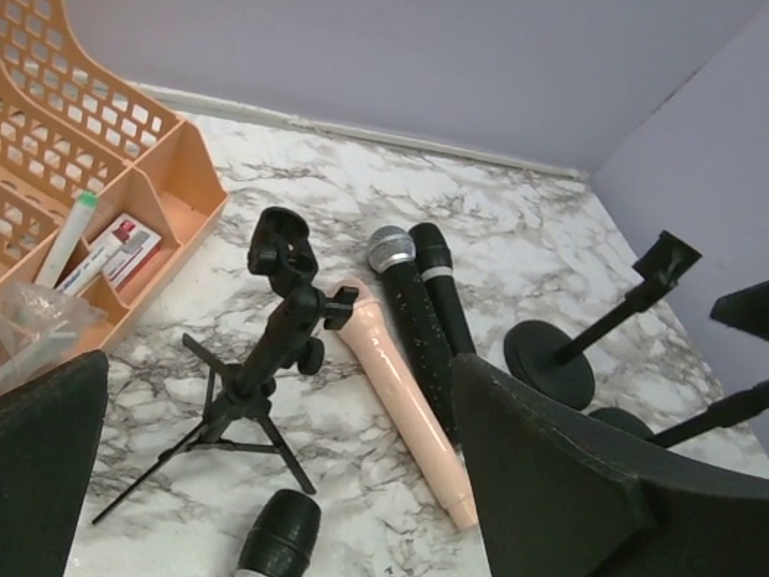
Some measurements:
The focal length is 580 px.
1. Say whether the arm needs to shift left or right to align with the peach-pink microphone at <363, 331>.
right
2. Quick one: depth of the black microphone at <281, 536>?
0.37 m
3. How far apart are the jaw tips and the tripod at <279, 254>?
0.15 m
